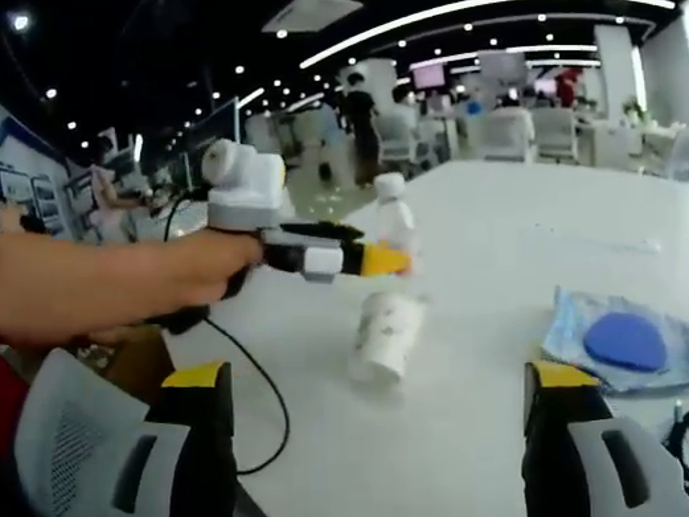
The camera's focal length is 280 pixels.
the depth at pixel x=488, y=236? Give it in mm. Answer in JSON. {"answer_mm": 477}
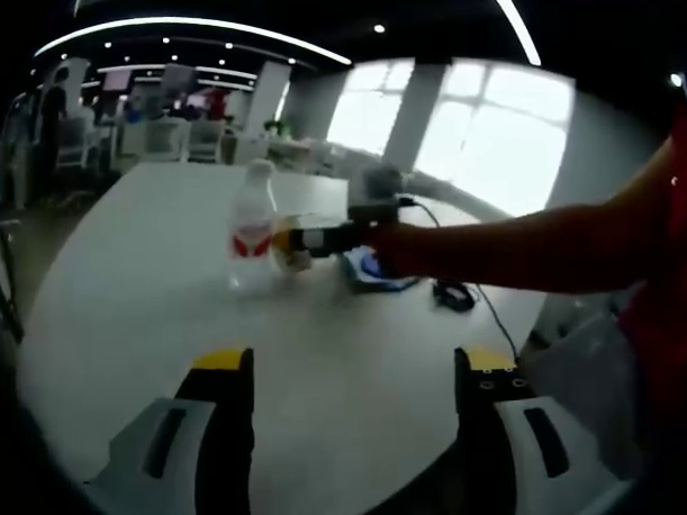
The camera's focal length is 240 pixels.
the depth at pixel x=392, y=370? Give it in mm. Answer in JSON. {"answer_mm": 264}
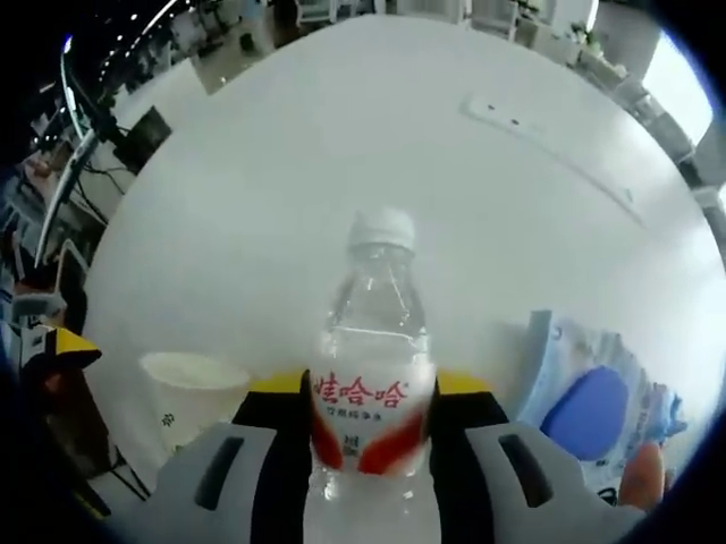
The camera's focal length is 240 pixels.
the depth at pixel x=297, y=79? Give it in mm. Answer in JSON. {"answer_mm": 275}
